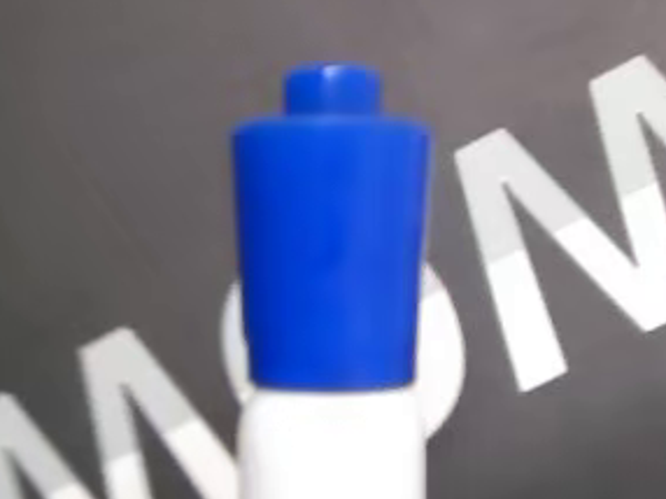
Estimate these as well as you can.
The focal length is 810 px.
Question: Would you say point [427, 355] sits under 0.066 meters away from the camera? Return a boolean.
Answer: false

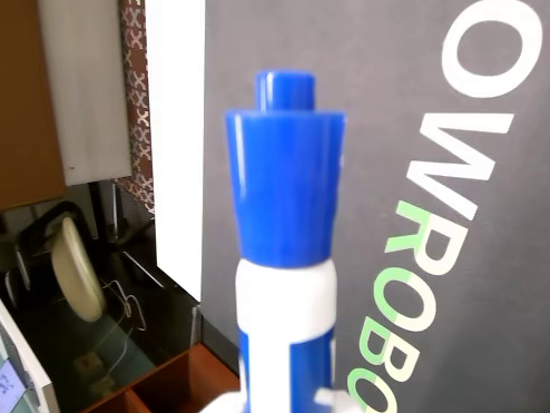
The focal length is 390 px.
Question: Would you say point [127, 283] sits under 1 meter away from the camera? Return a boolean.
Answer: false

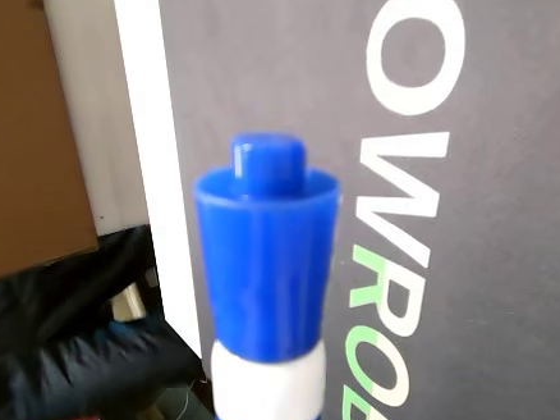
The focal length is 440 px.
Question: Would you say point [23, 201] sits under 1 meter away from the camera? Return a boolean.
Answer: true

